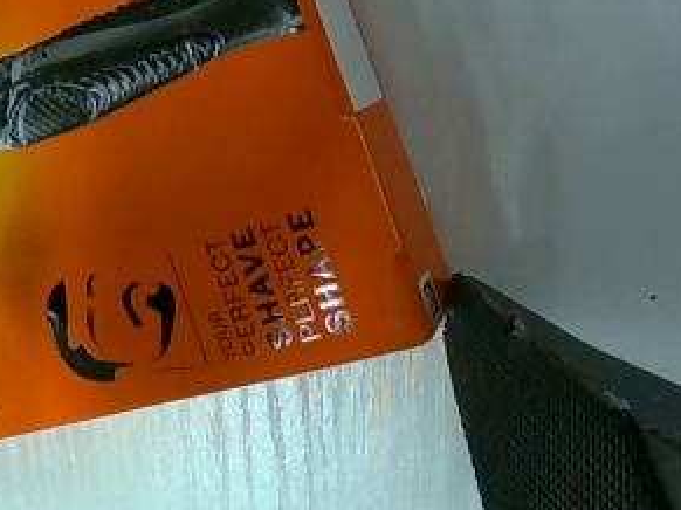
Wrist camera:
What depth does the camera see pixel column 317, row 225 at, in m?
The range from the camera to pixel column 317, row 225 is 0.135 meters.
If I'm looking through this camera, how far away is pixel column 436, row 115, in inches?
Pixel column 436, row 115 sits 5.9 inches from the camera.
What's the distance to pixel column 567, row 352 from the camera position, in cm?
Relative to the camera, pixel column 567, row 352 sits at a depth of 11.5 centimeters.
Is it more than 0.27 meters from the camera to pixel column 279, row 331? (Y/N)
N.
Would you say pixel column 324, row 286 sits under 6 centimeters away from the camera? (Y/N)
N.
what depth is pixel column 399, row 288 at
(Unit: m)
The camera is separated from pixel column 399, row 288 by 0.135 meters.
